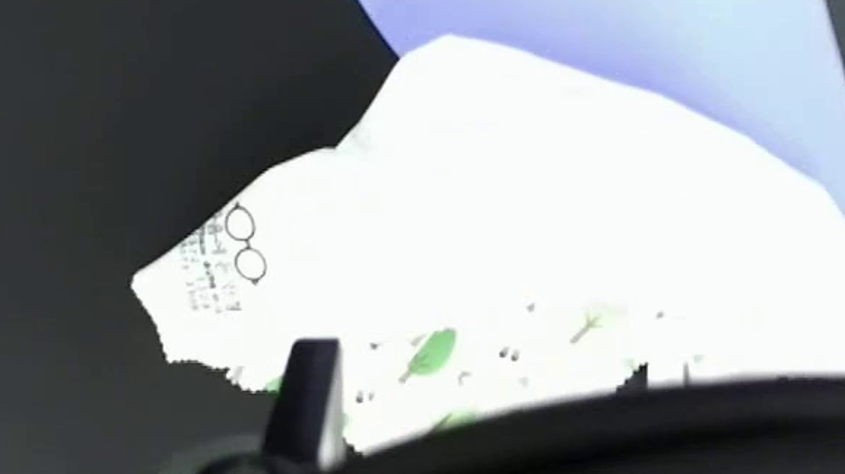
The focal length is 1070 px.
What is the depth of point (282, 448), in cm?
12.5
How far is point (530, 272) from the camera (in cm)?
31.2
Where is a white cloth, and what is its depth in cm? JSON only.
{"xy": [542, 237], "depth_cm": 30.9}
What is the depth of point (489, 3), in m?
0.295
